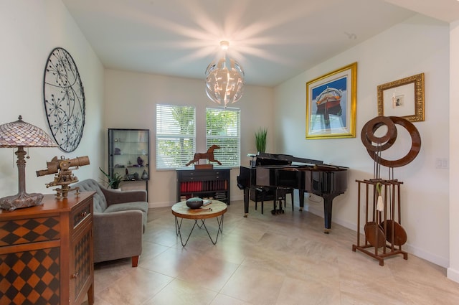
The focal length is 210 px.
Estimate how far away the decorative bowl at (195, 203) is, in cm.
294.3
